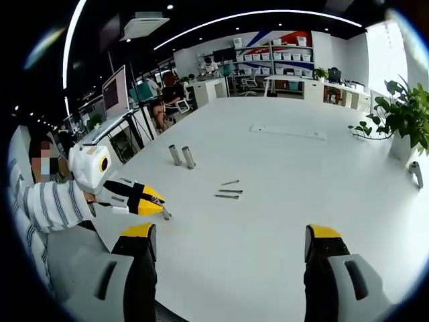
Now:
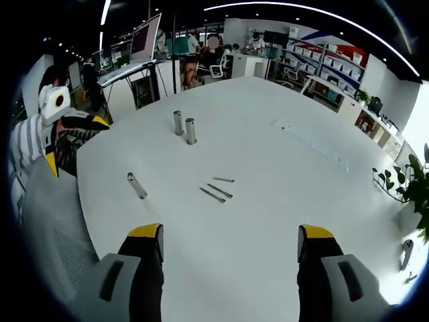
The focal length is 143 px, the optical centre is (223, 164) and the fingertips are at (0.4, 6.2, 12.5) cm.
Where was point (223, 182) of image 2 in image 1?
[231, 185]
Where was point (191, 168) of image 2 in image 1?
[200, 184]
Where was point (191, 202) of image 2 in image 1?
[212, 207]
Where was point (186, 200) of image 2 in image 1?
[207, 208]
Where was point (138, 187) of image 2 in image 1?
[164, 210]
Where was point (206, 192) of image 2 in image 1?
[221, 196]
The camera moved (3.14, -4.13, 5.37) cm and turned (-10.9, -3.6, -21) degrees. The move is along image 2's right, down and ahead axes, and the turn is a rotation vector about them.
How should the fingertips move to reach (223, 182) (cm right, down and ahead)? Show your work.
Same point in image 1: (231, 185)
Lens distortion: small
Without the rotation = (231, 185) rotated by (10.9, 3.6, 21) degrees = (237, 161)
Shift in y = 161 − 182 = -21 px
Pixels from centre = 161 − 164 = -3 px
Depth = (focal length × move down − pixels from centre × move ahead) ÷ shift = (143 × (-4.13) − (-3) × 5.37) ÷ (-21) = (-590.59 − (-16.11)) ÷ (-21) = -574.48 ÷ (-21) = 27.4 cm
Right of the camera ≈ 0.0 cm
Down from the camera ≈ 3.6 cm
Offset = (right, down, depth) − fingertips = (0.0, 3.6, 27.4) − (0.4, 6.2, 12.5) = (-0.4, -2.6, 14.9) cm
Between the fingers? no
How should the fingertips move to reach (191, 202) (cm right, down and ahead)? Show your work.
Same point in image 1: (212, 207)
Lens distortion: small
Without the rotation = (212, 207) rotated by (10.9, 3.6, 21) degrees = (212, 174)
Shift in y = 174 − 202 = -28 px
Pixels from centre = 174 − 164 = 10 px
Depth = (focal length × move down − pixels from centre × move ahead) ÷ shift = (143 × (-4.13) − 10 × 5.37) ÷ (-28) = (-590.59 − 53.7) ÷ (-28) = -644.29 ÷ (-28) = 23.0 cm
Right of the camera ≈ -5.4 cm
Down from the camera ≈ 6.4 cm
Offset = (right, down, depth) − fingertips = (-5.4, 6.4, 23.0) − (0.4, 6.2, 12.5) = (-5.8, 0.2, 10.5) cm
Between the fingers? no
